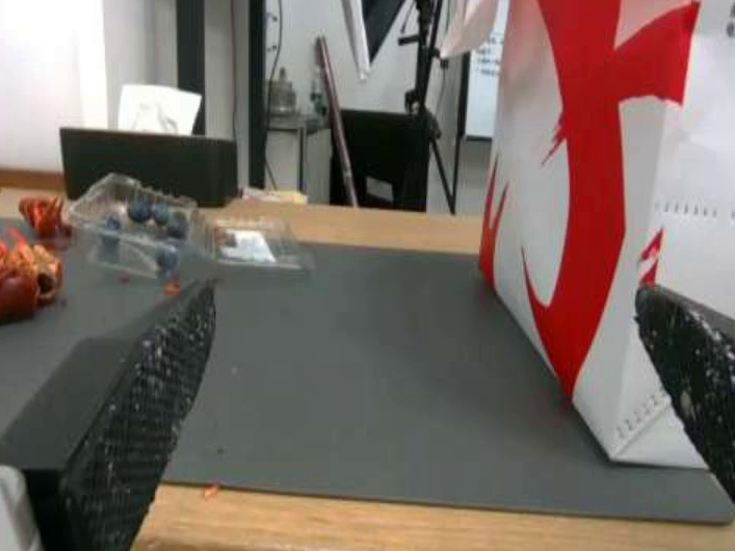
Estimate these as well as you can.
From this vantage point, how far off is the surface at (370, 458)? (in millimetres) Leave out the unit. 234
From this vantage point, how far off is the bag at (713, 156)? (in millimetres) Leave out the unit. 211
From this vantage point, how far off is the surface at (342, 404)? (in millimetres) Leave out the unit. 277
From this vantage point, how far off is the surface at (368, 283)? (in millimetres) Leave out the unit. 477
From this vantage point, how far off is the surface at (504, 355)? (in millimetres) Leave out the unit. 343
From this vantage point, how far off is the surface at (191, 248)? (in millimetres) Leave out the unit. 464
